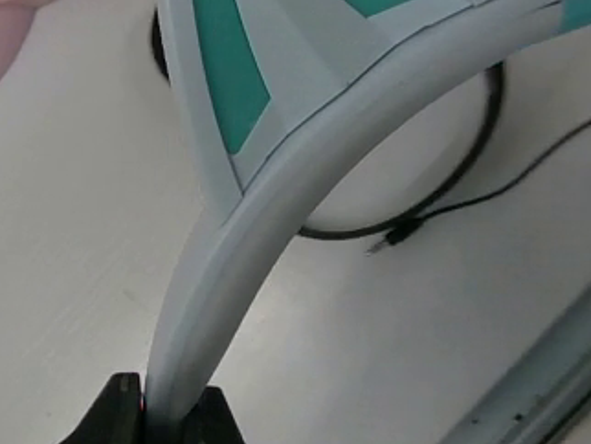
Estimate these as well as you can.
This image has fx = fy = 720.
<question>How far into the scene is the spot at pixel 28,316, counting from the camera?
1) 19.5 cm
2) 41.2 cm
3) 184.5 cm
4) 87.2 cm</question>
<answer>2</answer>
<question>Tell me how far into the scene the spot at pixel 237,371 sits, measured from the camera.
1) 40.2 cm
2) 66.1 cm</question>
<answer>1</answer>
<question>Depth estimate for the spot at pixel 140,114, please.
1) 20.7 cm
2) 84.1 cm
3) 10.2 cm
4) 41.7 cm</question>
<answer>4</answer>
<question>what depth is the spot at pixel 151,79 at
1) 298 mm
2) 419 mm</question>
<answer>2</answer>
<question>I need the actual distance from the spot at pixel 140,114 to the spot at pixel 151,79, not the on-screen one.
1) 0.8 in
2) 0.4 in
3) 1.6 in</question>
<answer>1</answer>
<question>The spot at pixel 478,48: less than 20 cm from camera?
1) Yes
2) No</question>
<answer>1</answer>
